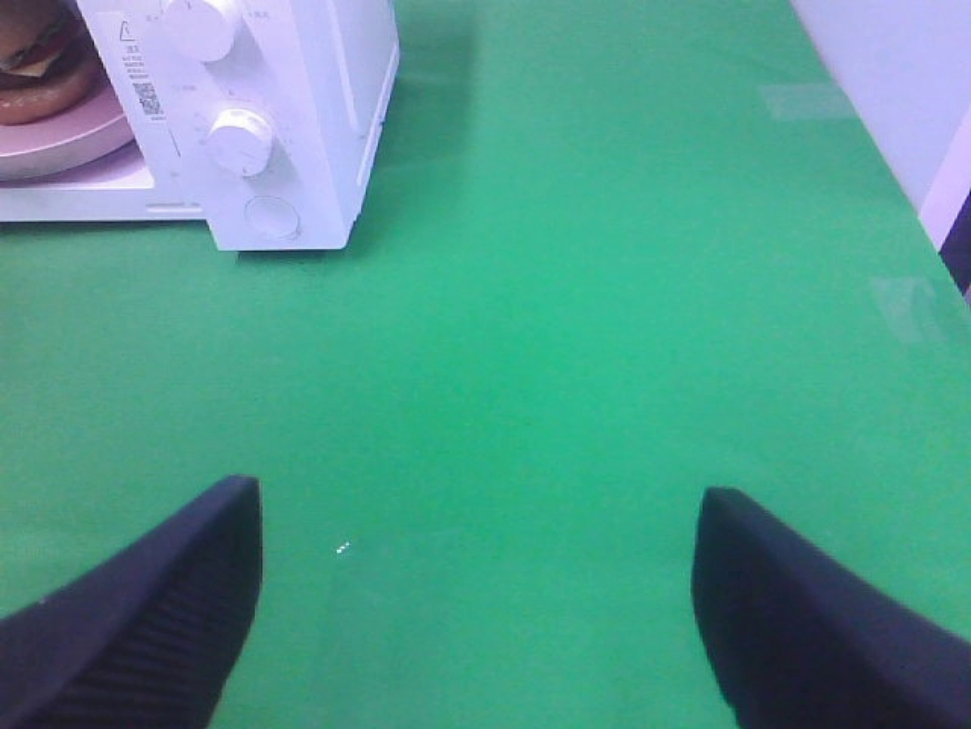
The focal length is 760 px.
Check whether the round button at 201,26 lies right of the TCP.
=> Nope.
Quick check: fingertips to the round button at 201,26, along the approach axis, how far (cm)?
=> 33.7 cm.
